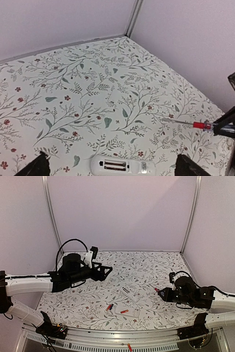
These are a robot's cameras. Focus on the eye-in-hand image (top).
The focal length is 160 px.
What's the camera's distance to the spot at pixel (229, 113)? 29.9cm
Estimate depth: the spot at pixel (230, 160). 40.5cm
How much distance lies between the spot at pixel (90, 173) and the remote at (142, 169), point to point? 10.5cm
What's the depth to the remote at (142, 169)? 30.6cm
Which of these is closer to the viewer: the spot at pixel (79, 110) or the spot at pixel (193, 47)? the spot at pixel (79, 110)
